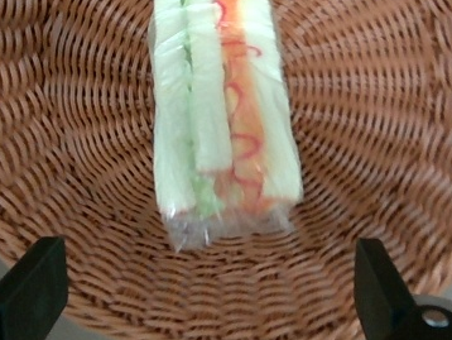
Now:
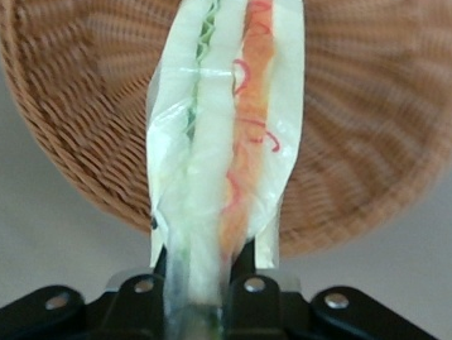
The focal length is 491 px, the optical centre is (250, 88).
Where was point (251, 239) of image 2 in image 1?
moved
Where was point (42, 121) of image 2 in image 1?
out of view
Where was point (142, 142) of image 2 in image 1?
[125, 228]
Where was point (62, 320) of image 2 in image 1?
on the gripper
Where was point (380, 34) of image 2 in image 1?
[401, 65]
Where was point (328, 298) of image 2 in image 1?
on the gripper
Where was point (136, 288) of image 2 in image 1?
on the gripper
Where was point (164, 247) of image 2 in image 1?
on the gripper
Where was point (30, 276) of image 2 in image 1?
out of view
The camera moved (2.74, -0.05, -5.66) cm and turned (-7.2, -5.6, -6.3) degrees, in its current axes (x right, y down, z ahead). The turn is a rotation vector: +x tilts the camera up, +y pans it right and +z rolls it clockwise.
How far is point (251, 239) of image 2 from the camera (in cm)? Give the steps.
Match in image 1: it moved, so can't triangulate
Depth by eye ≈ 14.2 cm
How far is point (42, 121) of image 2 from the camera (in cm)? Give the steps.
Match in image 1: out of view, so can't triangulate
Depth by eye ≈ 31.2 cm
